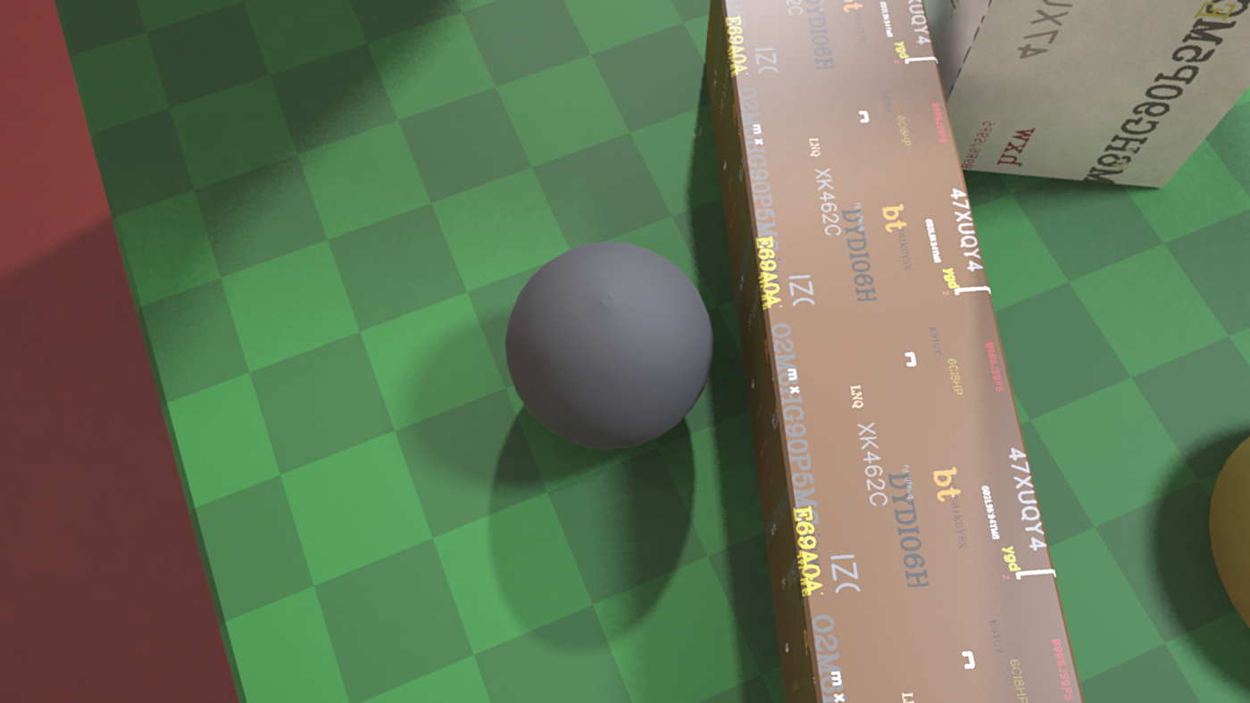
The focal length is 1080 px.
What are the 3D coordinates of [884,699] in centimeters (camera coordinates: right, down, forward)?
(4.3, 5.8, 17.9)

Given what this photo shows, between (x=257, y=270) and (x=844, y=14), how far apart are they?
0.146m

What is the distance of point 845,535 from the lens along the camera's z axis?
0.622 ft

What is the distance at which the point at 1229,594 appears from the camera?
0.223 metres

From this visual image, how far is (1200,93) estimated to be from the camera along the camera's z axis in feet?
0.748

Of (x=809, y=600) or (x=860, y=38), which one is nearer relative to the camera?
(x=809, y=600)

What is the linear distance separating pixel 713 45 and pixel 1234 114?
0.436 feet

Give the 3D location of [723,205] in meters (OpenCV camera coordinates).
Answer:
(0.024, -0.035, 0.259)

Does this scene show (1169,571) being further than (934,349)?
Yes

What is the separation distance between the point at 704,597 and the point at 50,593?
2.921 ft

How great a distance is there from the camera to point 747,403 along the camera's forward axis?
0.240 metres

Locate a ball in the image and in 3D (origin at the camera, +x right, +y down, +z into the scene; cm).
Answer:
[609,345], at (-0.3, -0.1, 20.1)

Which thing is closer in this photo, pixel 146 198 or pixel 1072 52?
pixel 1072 52

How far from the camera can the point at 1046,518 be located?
0.754 feet

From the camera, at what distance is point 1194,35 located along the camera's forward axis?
0.213 metres

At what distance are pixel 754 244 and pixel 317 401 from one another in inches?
4.08

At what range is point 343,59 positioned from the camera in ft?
0.914

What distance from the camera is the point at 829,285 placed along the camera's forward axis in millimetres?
209
